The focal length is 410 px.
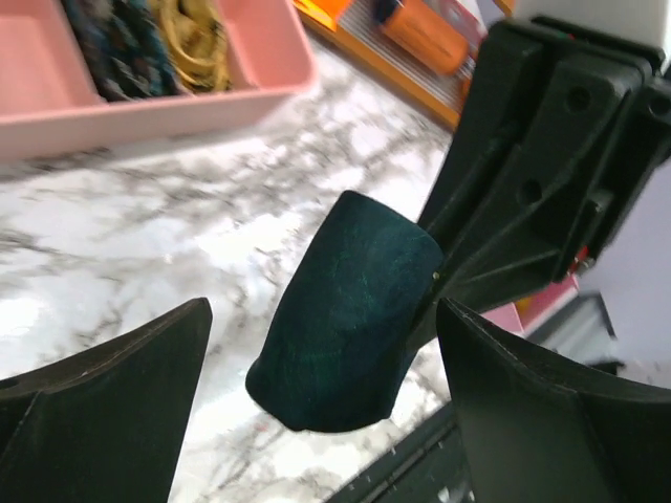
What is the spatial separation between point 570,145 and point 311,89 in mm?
385

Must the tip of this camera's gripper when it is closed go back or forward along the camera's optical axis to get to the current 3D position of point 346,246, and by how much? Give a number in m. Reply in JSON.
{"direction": "back", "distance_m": 0.021}

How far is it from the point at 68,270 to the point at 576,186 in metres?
0.323

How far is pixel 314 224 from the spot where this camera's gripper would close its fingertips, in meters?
0.290

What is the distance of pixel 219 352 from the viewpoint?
13.80 inches

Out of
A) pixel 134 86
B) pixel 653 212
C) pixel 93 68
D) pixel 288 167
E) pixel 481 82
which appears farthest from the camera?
pixel 653 212

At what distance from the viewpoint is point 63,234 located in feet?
0.985

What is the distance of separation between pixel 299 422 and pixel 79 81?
0.905ft

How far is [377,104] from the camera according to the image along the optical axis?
1.730 feet

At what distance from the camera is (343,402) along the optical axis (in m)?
0.132

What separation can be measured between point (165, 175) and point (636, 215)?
74.5 cm

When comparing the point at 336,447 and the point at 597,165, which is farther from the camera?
the point at 336,447

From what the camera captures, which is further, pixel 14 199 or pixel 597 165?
pixel 14 199

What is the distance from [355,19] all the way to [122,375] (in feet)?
1.827

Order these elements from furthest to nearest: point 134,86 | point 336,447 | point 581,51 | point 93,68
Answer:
point 336,447 > point 134,86 > point 93,68 > point 581,51

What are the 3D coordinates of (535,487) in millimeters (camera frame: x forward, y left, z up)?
(75, -37, -43)

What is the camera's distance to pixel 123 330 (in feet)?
1.021

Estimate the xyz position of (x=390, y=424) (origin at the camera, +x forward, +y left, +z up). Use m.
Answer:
(0.441, -0.056, -0.182)

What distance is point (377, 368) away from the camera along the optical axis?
135 mm

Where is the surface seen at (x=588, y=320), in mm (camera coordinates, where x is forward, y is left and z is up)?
(748, -461, -117)

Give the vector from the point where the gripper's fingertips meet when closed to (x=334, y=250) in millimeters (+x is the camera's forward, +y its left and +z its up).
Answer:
(-20, -5, 20)

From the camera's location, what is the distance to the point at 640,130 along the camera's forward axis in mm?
141

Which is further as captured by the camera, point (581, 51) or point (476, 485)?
point (581, 51)

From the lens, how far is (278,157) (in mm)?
423

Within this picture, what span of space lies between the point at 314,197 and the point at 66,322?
0.251 metres

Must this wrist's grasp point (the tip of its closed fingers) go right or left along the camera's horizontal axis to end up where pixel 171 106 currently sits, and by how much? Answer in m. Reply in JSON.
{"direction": "left", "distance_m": 0.110}

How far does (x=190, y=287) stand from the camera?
1.137 feet
